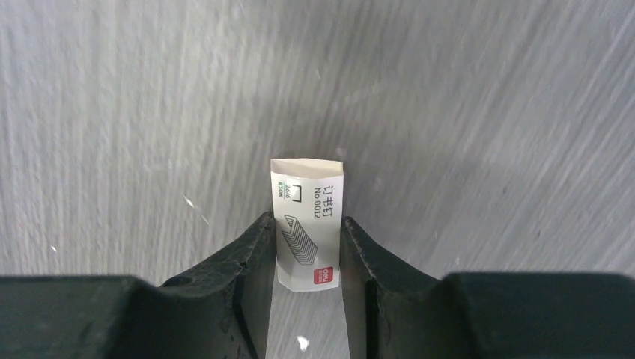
Camera distance of the small white staple box at (307, 187)? Approximately 4.8 inches.
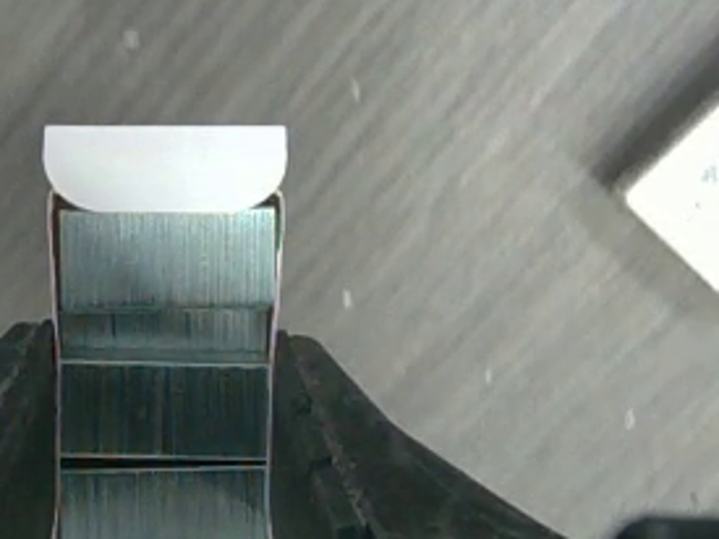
Camera distance of the point at (3, 168)? Approximately 6.8 inches.
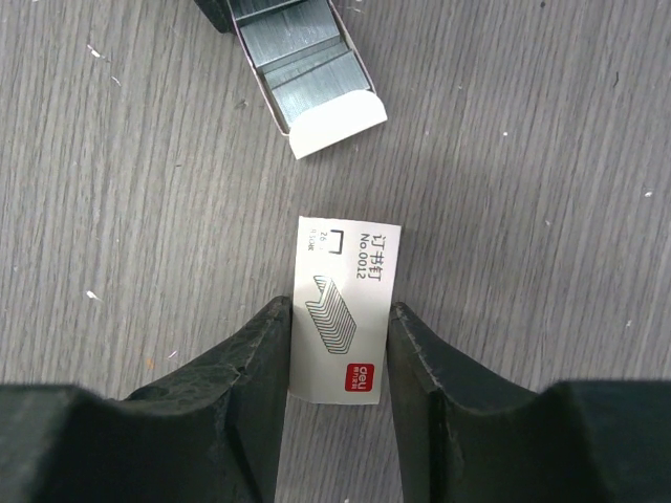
Camera distance of the printed white sleeve at (343, 261)? Approximately 5.2 inches.
